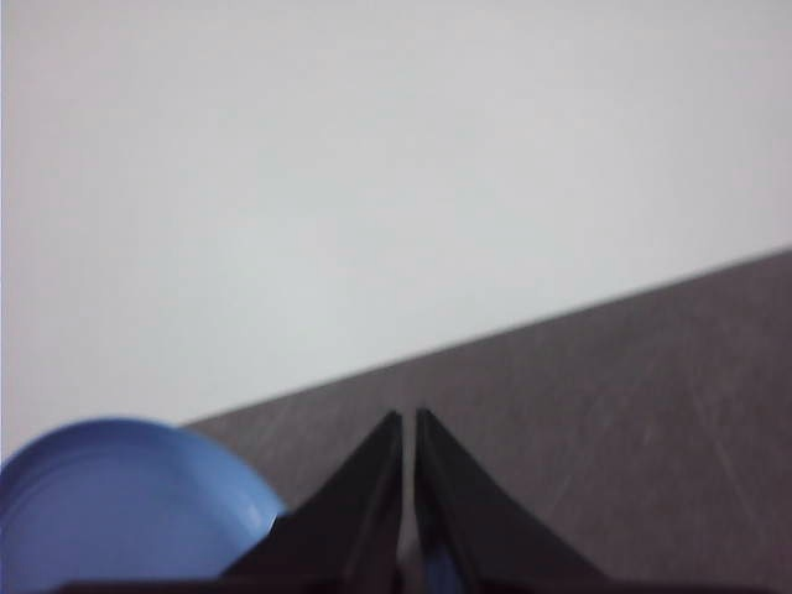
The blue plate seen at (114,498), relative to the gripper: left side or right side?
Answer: left
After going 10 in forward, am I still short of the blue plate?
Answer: no
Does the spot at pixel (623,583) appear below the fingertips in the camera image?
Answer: yes
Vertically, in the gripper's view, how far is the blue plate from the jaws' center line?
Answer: 5.9 in down
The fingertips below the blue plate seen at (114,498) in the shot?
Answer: no
